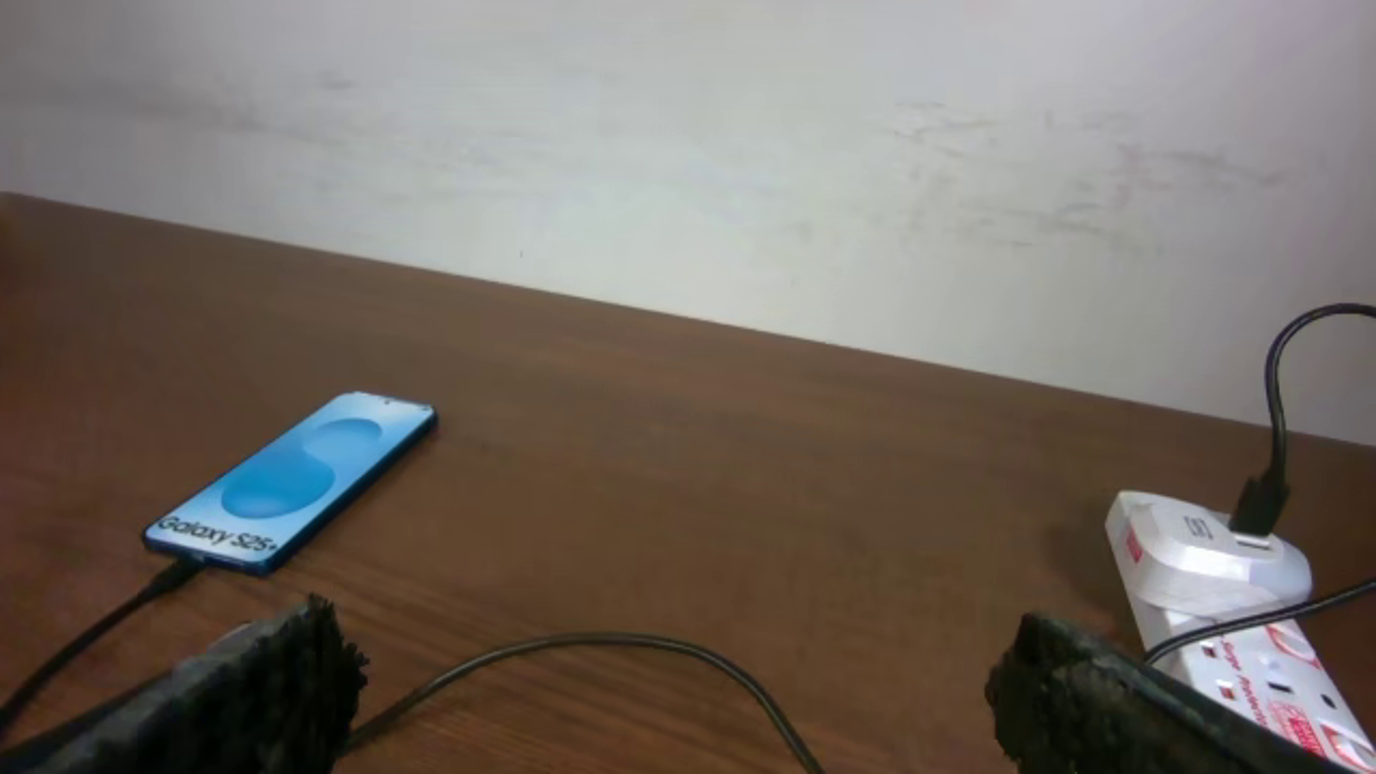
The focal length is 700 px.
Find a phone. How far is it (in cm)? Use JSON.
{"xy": [254, 514], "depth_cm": 35.9}
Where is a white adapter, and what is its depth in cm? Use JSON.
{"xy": [1207, 577], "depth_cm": 30.9}
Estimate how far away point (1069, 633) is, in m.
0.081
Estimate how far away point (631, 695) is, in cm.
29.0
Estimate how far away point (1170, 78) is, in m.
0.469
